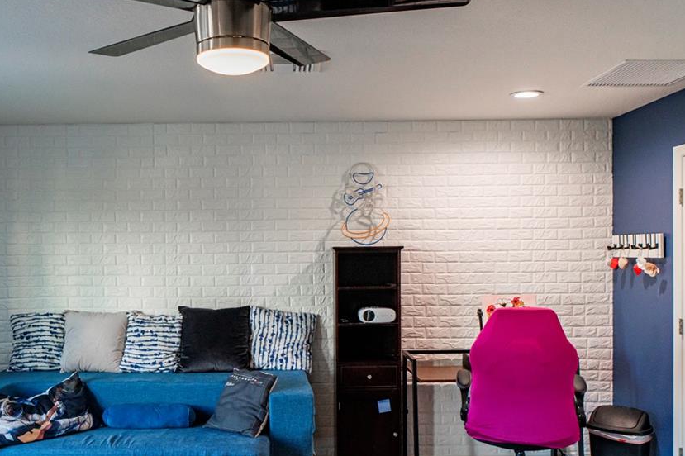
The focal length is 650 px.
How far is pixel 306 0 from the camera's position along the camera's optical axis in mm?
1792

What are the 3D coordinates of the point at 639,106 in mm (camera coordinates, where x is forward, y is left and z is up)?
(4558, -1940, 788)

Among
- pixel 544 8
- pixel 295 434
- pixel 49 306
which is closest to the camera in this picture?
pixel 544 8

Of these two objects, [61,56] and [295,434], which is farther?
[295,434]

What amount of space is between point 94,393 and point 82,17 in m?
2.46

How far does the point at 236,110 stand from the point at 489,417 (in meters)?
2.48

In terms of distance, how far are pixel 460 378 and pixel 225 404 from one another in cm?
143

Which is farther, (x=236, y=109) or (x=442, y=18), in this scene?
(x=236, y=109)

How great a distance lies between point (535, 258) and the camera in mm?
4903

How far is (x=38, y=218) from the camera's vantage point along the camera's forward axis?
4.61m

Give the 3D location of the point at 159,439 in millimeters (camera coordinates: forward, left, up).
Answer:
(3517, 1032, -1191)

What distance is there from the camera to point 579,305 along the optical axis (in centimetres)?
488

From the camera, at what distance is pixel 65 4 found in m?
2.41

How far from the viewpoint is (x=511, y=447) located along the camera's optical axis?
361 centimetres

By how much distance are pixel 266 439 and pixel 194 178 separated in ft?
6.70

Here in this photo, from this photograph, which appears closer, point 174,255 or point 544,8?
point 544,8

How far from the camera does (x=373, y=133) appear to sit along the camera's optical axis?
4.84m

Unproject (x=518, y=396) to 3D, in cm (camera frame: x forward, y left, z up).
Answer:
(356, -94, -92)

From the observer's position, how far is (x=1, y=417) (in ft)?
11.2

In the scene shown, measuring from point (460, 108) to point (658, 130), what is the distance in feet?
4.02

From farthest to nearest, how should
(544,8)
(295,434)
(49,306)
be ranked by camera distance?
(49,306), (295,434), (544,8)

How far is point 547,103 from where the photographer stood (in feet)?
14.4

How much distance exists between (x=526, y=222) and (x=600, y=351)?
42.1 inches
